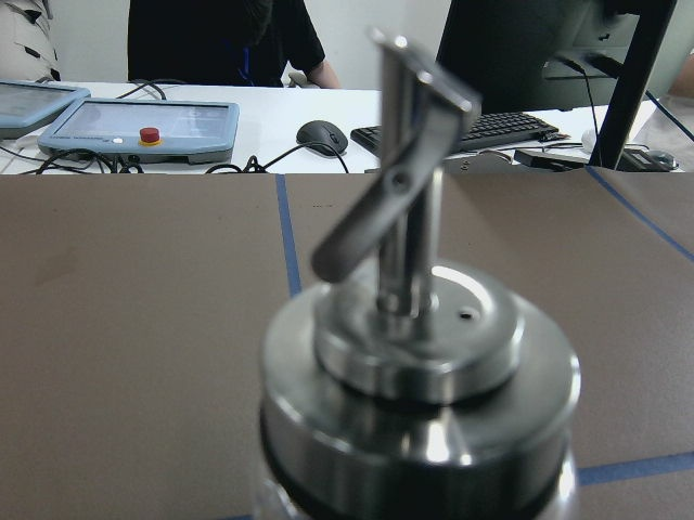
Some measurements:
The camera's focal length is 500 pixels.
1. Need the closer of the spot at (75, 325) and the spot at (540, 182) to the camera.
The spot at (75, 325)
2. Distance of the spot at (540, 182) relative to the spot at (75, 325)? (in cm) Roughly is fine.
53 centimetres
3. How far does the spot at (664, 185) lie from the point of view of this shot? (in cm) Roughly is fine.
65 centimetres
